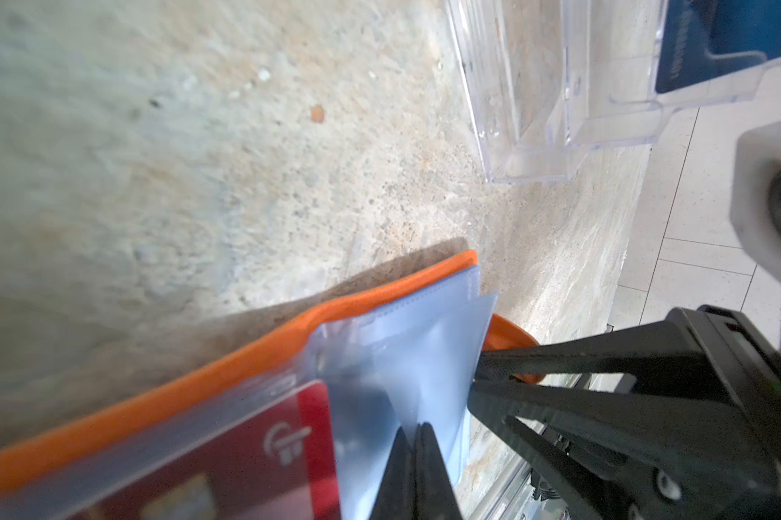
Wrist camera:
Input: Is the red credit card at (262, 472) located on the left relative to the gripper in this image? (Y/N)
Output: Y.
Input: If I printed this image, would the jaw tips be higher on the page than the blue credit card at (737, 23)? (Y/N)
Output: N.
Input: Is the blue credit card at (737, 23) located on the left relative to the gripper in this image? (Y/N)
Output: N.
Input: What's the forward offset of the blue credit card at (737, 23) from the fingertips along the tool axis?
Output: Around 5.8 cm to go.
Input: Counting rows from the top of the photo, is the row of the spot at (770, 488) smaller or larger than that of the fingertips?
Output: The row number is larger for the spot at (770, 488).
